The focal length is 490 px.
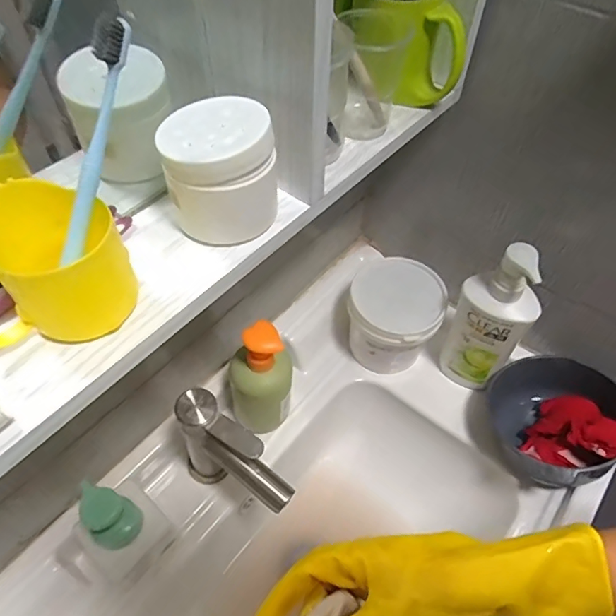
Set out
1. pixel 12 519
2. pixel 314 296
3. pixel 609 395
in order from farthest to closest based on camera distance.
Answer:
pixel 314 296
pixel 609 395
pixel 12 519

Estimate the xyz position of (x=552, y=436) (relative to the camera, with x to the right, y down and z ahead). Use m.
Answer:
(0.293, 0.154, 0.590)

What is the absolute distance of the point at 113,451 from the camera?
1.945 feet

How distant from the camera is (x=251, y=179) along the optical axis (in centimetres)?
32.6

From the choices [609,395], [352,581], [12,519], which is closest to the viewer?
[352,581]

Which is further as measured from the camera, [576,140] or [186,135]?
[576,140]

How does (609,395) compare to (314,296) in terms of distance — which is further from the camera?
(314,296)

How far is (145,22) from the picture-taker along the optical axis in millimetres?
387

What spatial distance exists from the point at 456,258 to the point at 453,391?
0.627ft

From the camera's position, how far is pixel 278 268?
0.766 m

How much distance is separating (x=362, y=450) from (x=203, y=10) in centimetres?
58.8

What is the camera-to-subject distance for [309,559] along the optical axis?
36.2cm

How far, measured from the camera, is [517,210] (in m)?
0.614

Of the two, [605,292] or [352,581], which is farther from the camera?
[605,292]

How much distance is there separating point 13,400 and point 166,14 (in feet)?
0.953

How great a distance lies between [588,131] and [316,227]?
37.3 cm

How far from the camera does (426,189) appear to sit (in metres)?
0.658

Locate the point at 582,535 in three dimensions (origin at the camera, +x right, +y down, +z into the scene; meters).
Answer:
(0.189, 0.157, 0.339)

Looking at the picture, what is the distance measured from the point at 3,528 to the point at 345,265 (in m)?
0.527

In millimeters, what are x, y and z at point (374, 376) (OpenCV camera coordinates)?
(96, 99, 704)

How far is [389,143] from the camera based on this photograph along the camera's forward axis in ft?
1.482

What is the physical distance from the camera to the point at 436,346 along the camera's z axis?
0.732 meters

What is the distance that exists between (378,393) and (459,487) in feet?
0.539
